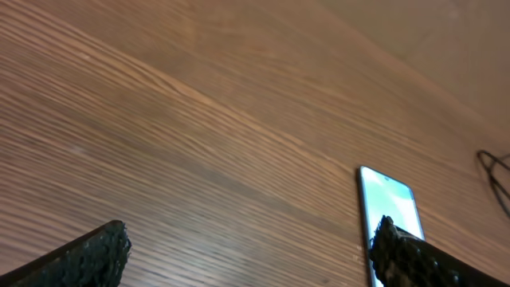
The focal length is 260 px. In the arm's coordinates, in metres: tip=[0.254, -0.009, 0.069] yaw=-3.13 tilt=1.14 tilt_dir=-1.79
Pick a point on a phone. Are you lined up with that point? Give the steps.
Phone: at (386, 198)
Spot straight below the gripper: (191, 271)
Gap right in the picture ≈ 0.186 m
Gap up in the picture ≈ 0.081 m
Picture right, in the arm's axes = (cos(yaw), sin(yaw)) = (cos(-3.13), sin(-3.13)) = (-1.000, -0.012)
Picture up, in the arm's axes = (-sin(yaw), cos(yaw)) = (0.012, -1.000)
Move = gap right * picture right + gap up * picture up = 0.186 * (-1.000, -0.012) + 0.081 * (0.012, -1.000) = (-0.185, -0.083) m
Target = tip + move = (0.254, -0.009) + (-0.185, -0.083) = (0.069, -0.092) m
Length of the move = sqrt((-0.185)^2 + (-0.083)^2) = 0.203 m
Lined up (within 0.02 m)? 0.203 >= 0.02, so no
